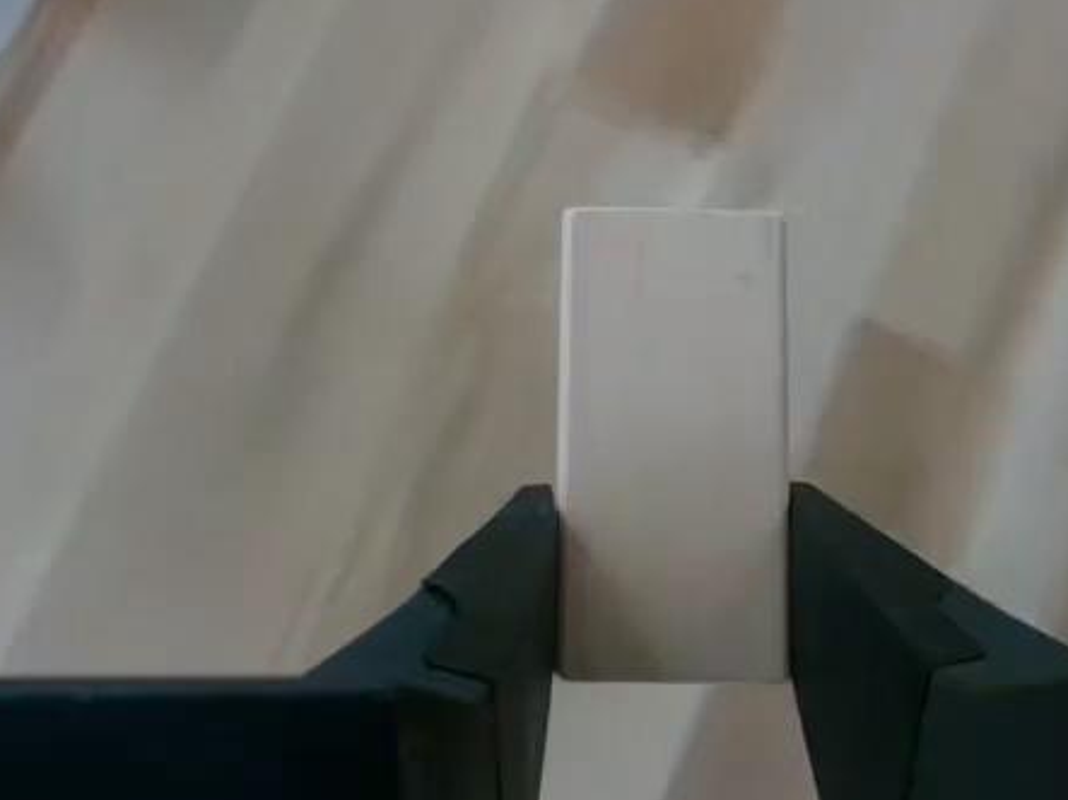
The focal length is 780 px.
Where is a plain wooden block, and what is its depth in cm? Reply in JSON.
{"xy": [673, 398], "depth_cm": 9.7}
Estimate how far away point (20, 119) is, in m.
0.153
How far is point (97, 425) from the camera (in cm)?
15.2
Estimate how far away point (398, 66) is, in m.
0.165
